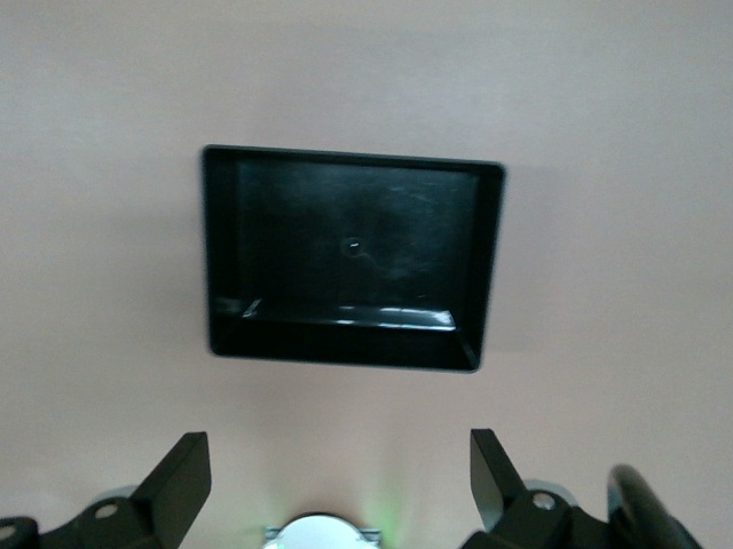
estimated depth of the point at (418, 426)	0.659 m
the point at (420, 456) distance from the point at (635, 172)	0.495 m
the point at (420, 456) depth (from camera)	0.675 m
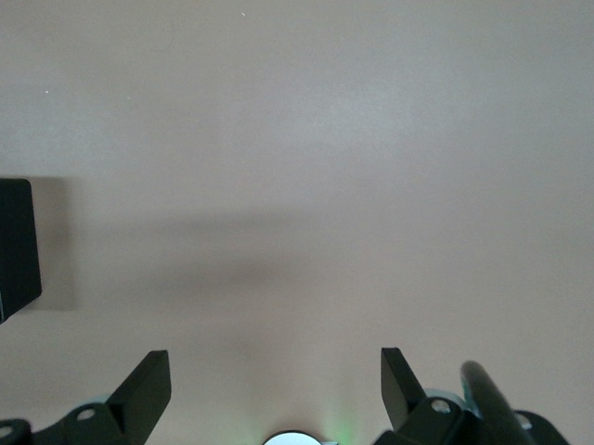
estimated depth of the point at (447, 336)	0.689 m
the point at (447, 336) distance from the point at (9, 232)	0.790 m
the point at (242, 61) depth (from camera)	0.598 m
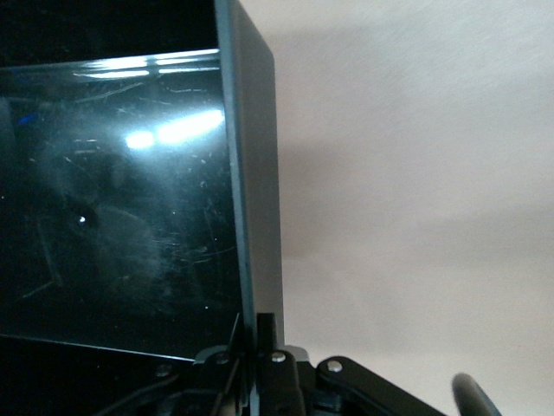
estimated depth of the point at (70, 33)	0.185 m
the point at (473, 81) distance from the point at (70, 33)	0.241 m
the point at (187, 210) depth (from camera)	0.231 m
